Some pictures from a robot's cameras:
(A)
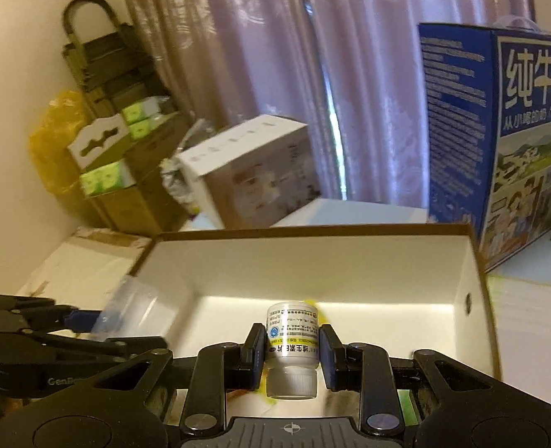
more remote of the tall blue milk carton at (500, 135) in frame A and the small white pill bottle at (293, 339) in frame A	tall blue milk carton
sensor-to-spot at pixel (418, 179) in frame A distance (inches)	51.4
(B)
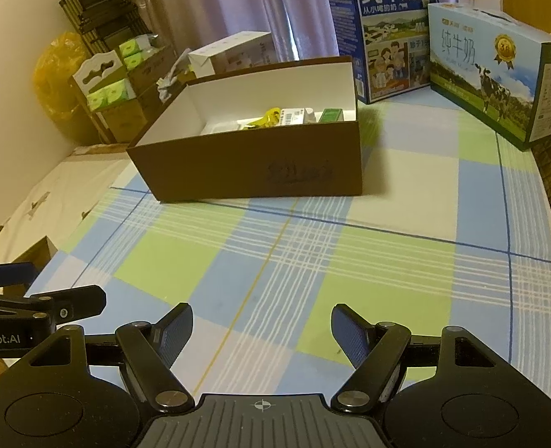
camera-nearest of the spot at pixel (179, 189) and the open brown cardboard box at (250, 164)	open brown cardboard box at (250, 164)
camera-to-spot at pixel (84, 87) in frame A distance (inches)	50.1
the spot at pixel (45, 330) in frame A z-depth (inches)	7.0
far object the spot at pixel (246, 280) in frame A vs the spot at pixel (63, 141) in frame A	spot at pixel (63, 141) in frame A
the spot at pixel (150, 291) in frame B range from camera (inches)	14.9
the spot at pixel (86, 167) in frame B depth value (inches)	53.1
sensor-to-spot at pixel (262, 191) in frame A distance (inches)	18.3
